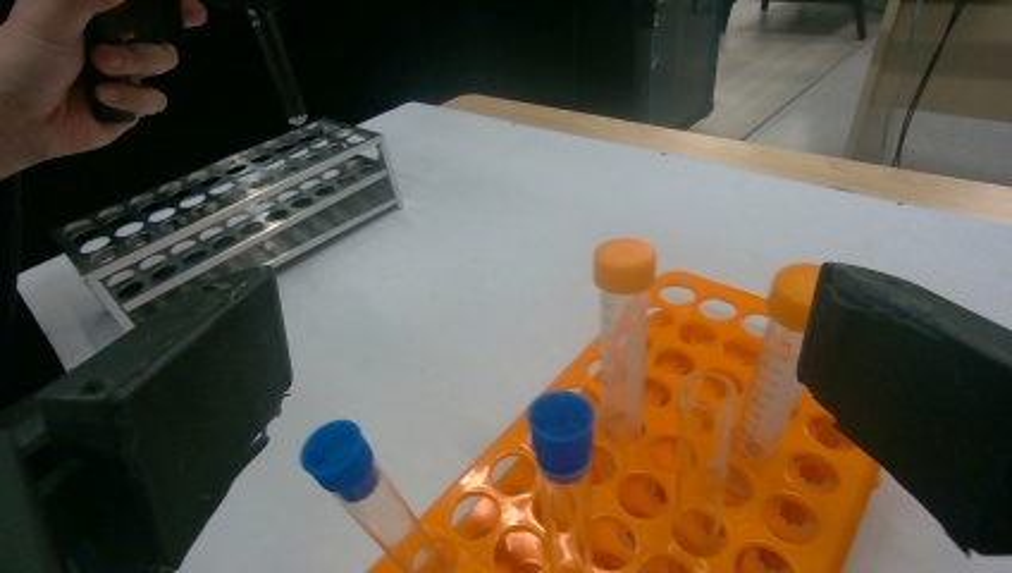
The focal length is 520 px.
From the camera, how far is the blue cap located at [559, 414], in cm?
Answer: 12.7 cm.
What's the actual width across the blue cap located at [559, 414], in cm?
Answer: It measures about 1.3 cm.
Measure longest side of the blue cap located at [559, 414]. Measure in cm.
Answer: 2.1 cm end to end.
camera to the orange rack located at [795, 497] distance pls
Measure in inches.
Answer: It's 7.2 in away.
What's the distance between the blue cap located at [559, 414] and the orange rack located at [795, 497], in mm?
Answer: I get 115 mm.
